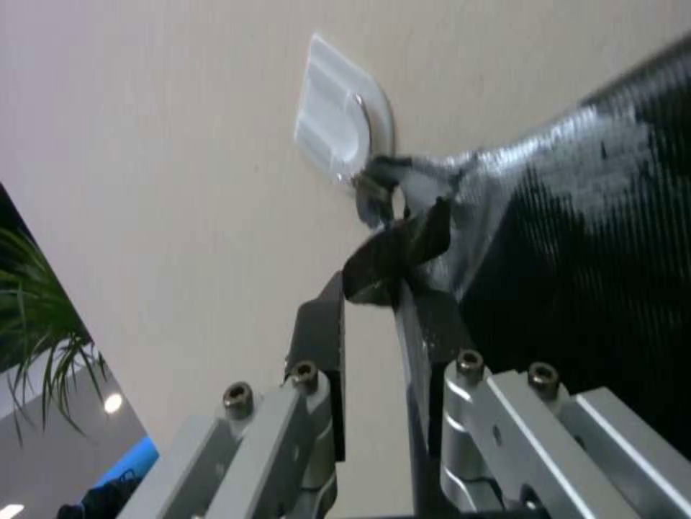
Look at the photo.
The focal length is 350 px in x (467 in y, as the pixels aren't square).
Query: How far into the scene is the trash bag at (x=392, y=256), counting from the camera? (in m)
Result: 0.116 meters
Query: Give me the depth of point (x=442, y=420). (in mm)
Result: 93 millimeters
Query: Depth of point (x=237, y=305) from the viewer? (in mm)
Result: 283 millimeters
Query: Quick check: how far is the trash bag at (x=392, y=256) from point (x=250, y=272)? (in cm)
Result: 16.2 centimeters
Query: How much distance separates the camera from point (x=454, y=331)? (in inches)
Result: 3.9 inches
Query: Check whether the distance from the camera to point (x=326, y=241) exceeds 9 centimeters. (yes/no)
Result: yes
